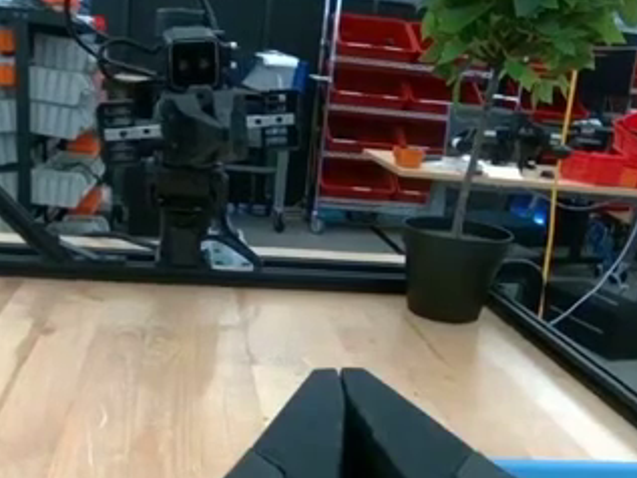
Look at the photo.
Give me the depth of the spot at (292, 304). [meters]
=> 0.710 m
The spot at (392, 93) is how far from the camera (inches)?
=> 163.9 in
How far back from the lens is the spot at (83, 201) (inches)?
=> 111.4 in
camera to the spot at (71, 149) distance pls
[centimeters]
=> 275.1 cm
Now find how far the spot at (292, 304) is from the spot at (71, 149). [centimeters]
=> 233.2 cm
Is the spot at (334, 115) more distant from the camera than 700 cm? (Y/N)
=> N
